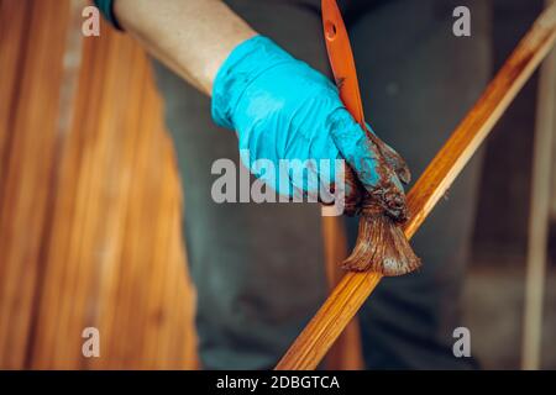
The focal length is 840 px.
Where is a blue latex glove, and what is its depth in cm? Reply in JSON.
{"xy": [292, 117], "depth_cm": 67.9}
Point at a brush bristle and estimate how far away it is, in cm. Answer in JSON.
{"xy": [382, 248], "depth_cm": 66.6}
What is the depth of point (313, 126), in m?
0.673
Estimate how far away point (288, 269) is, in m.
0.862
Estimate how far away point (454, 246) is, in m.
0.895
